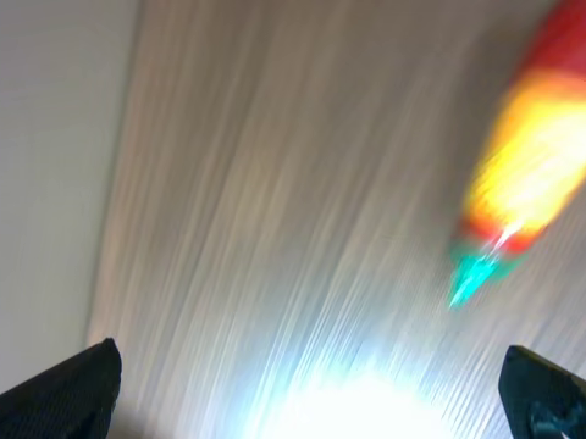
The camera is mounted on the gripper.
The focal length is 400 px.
[request] Find the depth of the surface at (237, 114). I need it in metres.
[reply] The surface at (237, 114) has a depth from the camera of 0.330 metres.
[request] Give me the range from the camera to the surface at (387, 339). I need it in metres.
[reply] The z-distance from the camera to the surface at (387, 339) is 0.299 metres.
[request] Compared with the surface at (399, 115), is the surface at (100, 326) farther from the camera?
[reply] Yes.
[request] what depth is the surface at (142, 190) at
I need it in metres.
[reply] The camera's distance to the surface at (142, 190) comes out to 0.386 metres.
[request] Are the camera and the surface at (243, 155) more than 0.5 metres apart?
[reply] No.
[request] Between the surface at (100, 326) and the surface at (142, 190), how far is it? I need it in metres.
[reply] A straight line from the surface at (142, 190) to the surface at (100, 326) would be 0.165 metres long.
